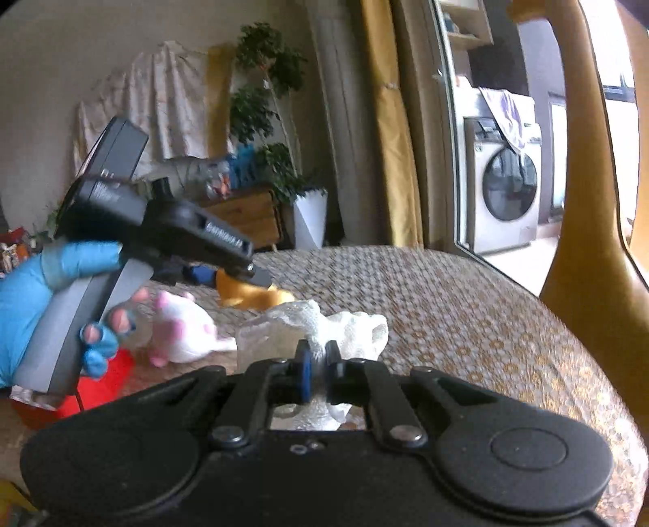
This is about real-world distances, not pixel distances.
Operator: The point at (260,226) from the point at (224,169), distance? Roughly is fine.
Robot: 43 cm
Operator: From this vantage point, how far off is the point at (224,169)? Roughly is fine.
Robot: 171 cm
Operator: How far is the point at (164,215) from where the picture was taken? Roughly is fine.
Robot: 16 cm
